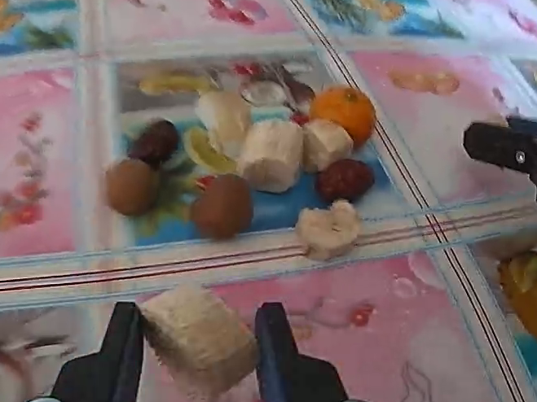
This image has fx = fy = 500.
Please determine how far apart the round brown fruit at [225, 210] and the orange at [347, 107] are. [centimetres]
8.1 centimetres
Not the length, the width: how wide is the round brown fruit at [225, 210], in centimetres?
2.6 centimetres
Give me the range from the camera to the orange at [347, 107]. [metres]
0.219 metres
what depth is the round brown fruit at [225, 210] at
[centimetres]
18.7 centimetres
